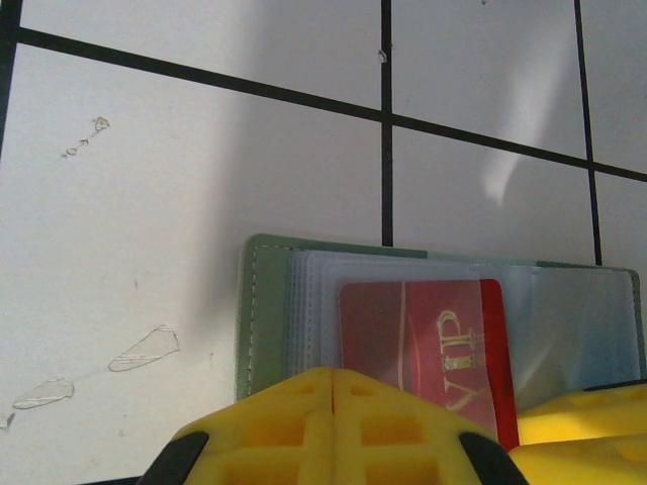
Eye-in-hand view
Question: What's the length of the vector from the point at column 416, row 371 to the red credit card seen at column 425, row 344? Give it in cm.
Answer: 0.8 cm.

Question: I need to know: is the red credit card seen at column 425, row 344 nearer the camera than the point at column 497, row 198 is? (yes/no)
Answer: Yes.

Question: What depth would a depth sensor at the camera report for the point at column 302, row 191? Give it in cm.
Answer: 11.3 cm.

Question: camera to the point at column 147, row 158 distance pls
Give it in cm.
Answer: 9.8 cm.

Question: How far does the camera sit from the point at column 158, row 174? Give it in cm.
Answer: 9.8 cm.

